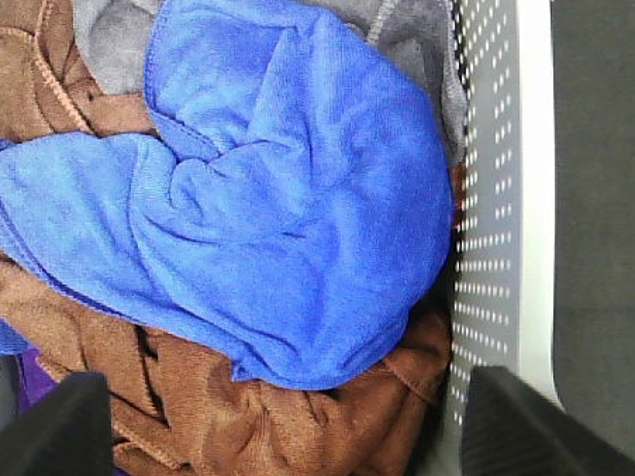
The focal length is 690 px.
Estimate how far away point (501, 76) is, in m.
0.265
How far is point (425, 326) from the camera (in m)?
0.354
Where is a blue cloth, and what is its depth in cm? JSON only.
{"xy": [276, 235], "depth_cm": 33.9}
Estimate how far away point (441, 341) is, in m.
0.351
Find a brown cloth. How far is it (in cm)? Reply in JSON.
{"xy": [213, 440], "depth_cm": 32.6}
